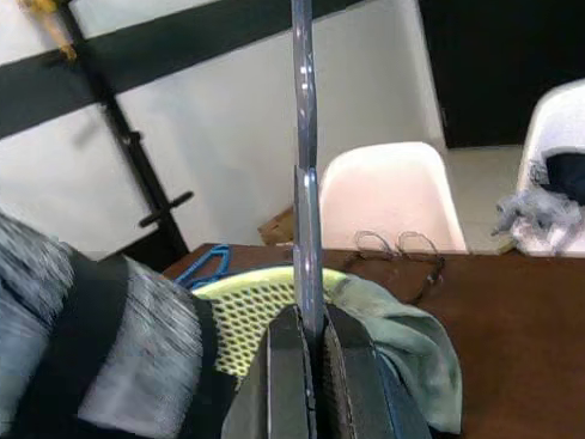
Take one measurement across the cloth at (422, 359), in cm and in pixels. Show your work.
Actual size ≈ 13.9 cm
Edges: (358, 278), (461, 407)
Size in pixels = √((461 - 358)² + (407 - 278)²) = 165 px
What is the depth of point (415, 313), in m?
0.383
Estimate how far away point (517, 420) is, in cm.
37.0
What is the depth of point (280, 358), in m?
0.086
